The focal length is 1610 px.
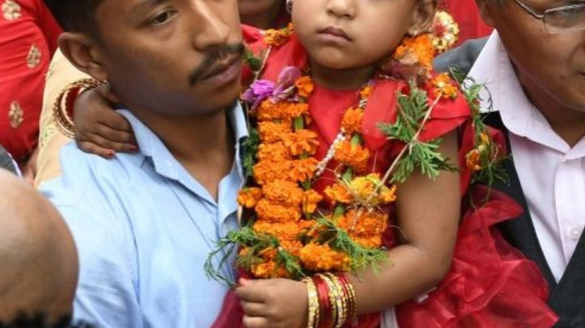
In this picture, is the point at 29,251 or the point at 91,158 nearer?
the point at 29,251

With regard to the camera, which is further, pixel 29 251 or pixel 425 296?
pixel 425 296

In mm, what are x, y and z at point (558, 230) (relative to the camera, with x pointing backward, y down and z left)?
(-3348, 139, -551)

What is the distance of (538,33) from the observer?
3.28 m

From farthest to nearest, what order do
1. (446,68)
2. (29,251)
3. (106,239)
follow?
1. (446,68)
2. (106,239)
3. (29,251)

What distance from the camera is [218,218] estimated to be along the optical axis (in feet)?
10.4

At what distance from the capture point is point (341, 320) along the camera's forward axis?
305 centimetres

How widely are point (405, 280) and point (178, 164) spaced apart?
1.64 feet

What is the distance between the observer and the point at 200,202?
10.4ft

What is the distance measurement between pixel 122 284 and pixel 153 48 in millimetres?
463

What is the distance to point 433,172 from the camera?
121 inches

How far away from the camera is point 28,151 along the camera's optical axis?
4316 mm

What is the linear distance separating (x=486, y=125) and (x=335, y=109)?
38 cm

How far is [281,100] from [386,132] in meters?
0.28

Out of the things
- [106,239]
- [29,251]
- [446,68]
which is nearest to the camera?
[29,251]

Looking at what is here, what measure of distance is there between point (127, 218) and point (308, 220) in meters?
0.35

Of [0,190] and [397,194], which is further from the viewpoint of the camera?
[397,194]

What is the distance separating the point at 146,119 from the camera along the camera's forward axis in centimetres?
320

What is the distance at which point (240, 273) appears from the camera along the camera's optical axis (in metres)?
3.13

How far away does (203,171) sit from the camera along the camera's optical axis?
323 centimetres

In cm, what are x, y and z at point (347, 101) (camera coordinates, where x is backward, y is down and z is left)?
(-325, -13, -11)

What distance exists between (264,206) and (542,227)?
24.9 inches

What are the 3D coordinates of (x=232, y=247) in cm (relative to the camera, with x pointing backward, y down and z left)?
(-315, 16, 12)
